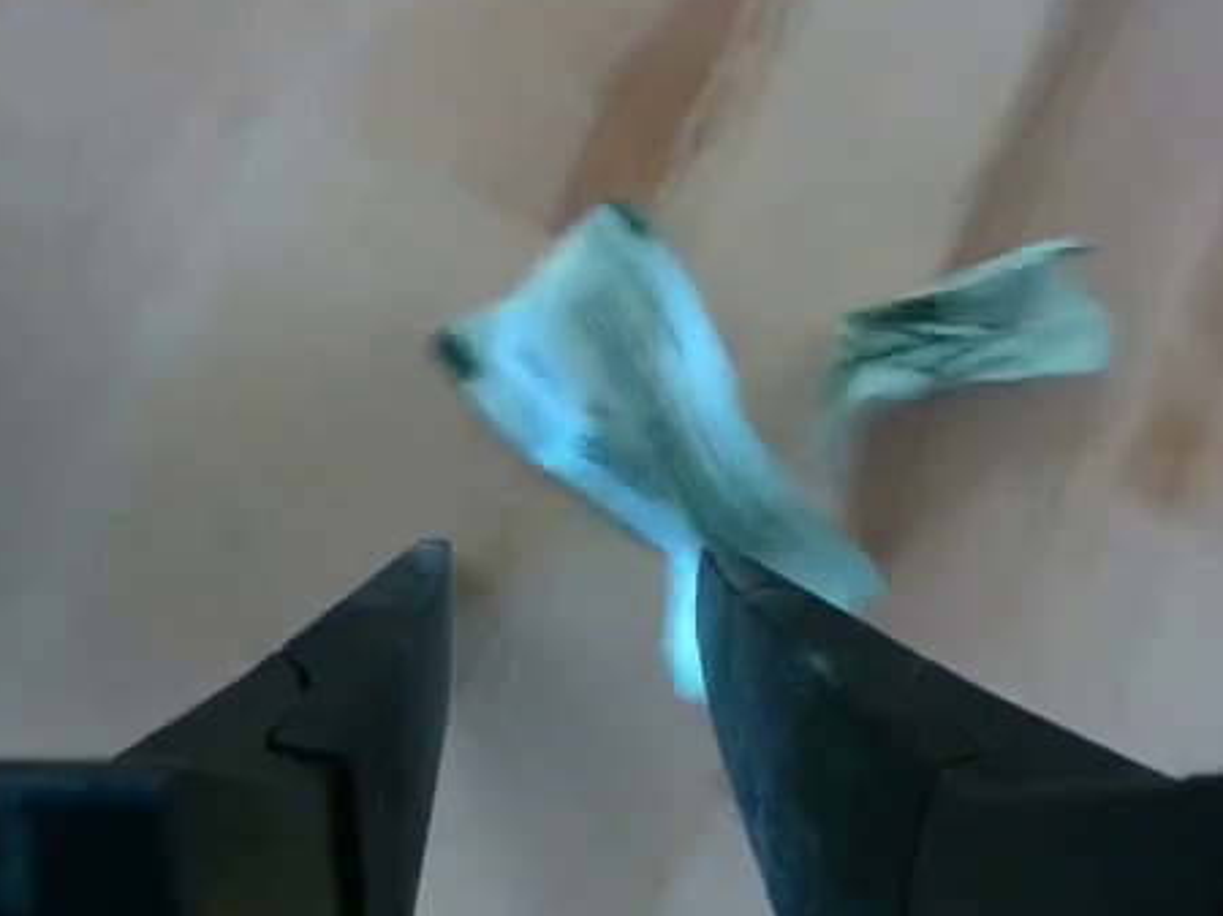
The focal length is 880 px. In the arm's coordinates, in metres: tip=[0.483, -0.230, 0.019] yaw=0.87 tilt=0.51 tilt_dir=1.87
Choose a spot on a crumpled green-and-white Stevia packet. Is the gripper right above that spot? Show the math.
Crumpled green-and-white Stevia packet: at (637, 430)
Spot straight below the gripper: (564, 588)
Error right in the image ≈ 0.006 m
Error up in the image ≈ 0.021 m
Image right, in the arm's axes = (cos(yaw), sin(yaw)) = (cos(0.87), sin(0.87)) = (0.645, 0.764)
Image up, in the arm's axes = (-sin(yaw), cos(yaw)) = (-0.764, 0.645)
Move = error right × image right + error up × image up = 0.006 × (0.645, 0.764) + 0.021 × (-0.764, 0.645) = (-0.012, 0.018) m
Target = tip + move = (0.483, -0.230) + (-0.012, 0.018) = (0.471, -0.212) m
Distance to move = √((-0.012)² + 0.018²) = 0.022 m
Lined up (within 0.02 m)? 0.022 ≥ 0.02, so no
